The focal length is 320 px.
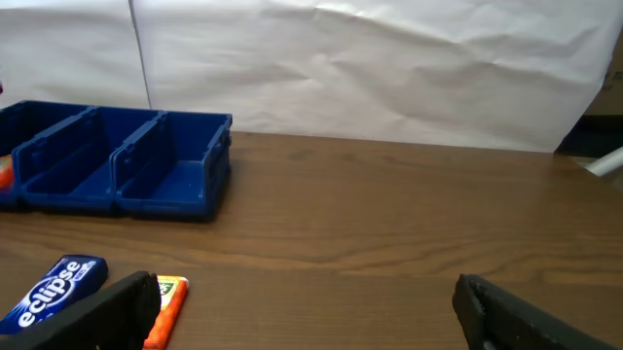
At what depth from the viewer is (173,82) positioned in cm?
56.2

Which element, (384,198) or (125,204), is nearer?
(125,204)

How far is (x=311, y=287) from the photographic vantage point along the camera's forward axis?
309 mm

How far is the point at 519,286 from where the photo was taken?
0.331 metres

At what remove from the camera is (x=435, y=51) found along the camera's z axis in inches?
21.30

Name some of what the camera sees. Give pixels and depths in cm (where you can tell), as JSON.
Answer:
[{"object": "orange box", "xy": [167, 297]}, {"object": "blue pack", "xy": [54, 286], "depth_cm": 25.7}, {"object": "tray", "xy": [118, 155], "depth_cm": 34.4}, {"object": "white sheet", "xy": [390, 67], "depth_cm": 55.4}]

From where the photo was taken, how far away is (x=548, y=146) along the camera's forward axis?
644 mm

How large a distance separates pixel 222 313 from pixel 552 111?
67.4 centimetres

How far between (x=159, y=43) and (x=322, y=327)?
0.508 meters

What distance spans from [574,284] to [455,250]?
123 mm

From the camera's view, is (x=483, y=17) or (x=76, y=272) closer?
(x=76, y=272)

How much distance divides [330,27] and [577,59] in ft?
1.429

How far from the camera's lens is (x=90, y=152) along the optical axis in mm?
435

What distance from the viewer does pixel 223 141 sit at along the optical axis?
41.5 centimetres

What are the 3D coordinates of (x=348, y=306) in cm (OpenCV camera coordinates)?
(3.5, 11.9, 29.4)

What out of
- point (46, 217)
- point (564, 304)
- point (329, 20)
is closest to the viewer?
point (564, 304)

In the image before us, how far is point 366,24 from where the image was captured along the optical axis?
0.517 m

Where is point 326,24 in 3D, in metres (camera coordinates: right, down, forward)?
(0.027, -0.250, 0.516)
